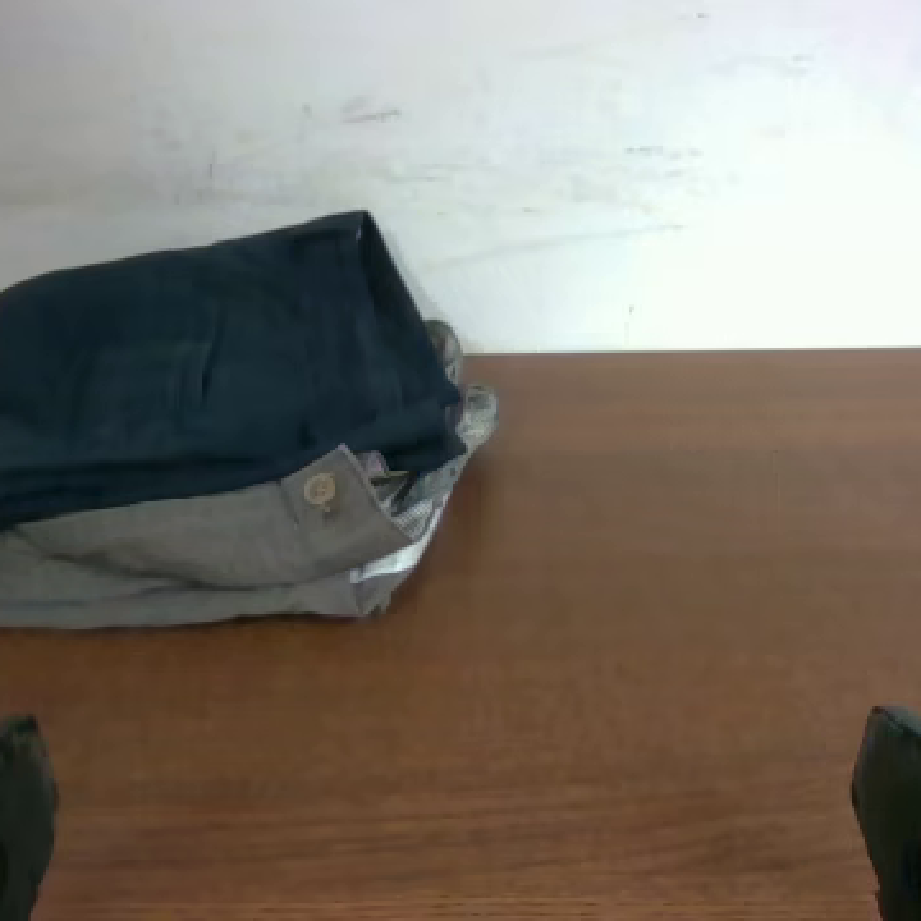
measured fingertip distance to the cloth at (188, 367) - 38 cm.
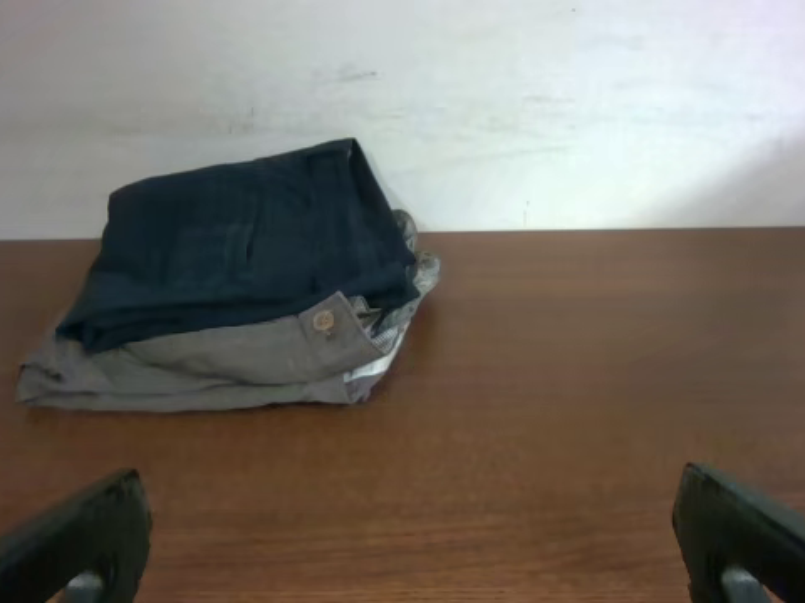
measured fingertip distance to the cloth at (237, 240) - 38 cm.
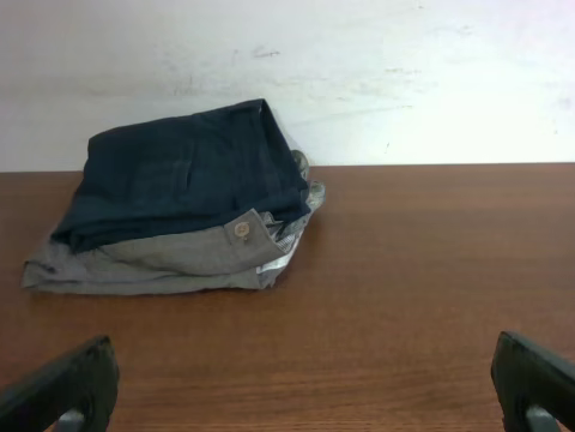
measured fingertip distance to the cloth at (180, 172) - 38 cm.
